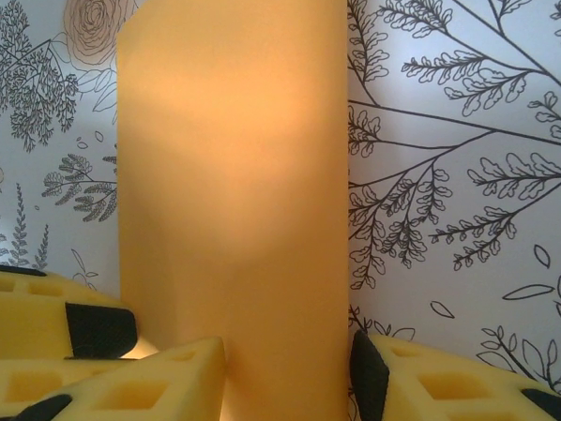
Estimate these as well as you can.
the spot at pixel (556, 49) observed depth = 2.9 in.
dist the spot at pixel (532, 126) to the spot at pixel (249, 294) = 2.9 in.
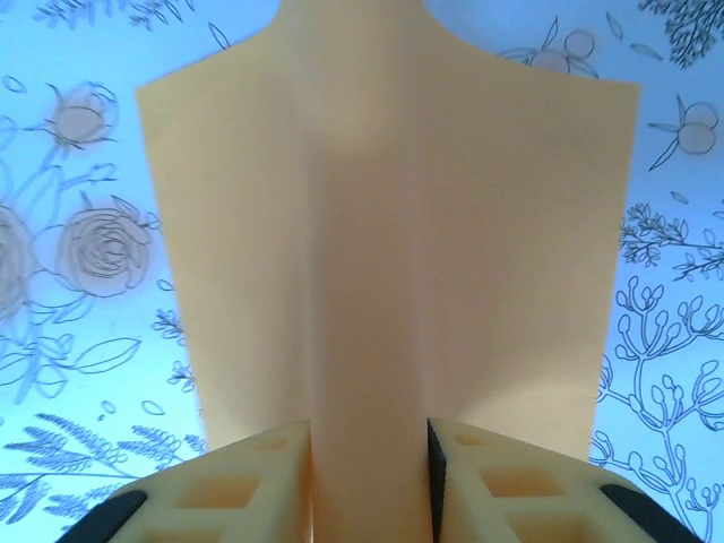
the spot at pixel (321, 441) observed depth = 3.3 in.
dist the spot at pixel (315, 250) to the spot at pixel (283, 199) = 1.7 in.
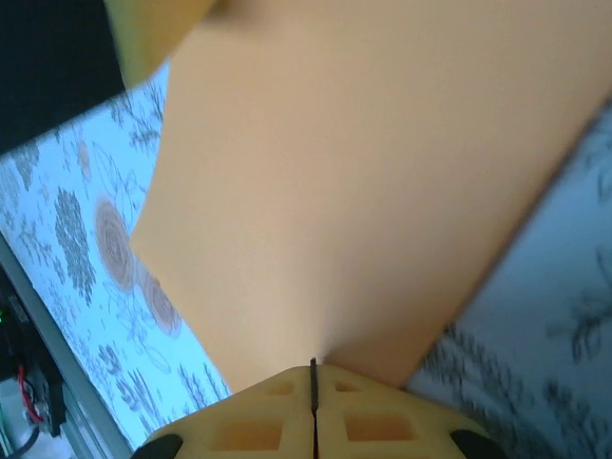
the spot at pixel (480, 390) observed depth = 2.6 in.
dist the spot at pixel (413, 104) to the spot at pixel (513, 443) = 2.2 in.
